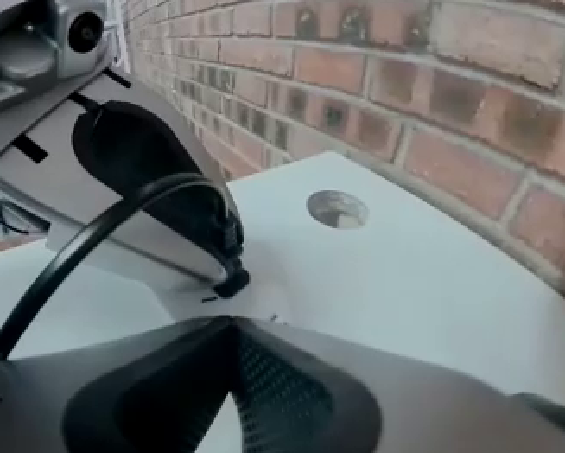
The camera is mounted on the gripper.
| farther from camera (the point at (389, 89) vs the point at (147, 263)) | point at (389, 89) |
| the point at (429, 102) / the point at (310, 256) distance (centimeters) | 18 |
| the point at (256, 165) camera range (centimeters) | 51 |
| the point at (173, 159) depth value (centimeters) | 13 |
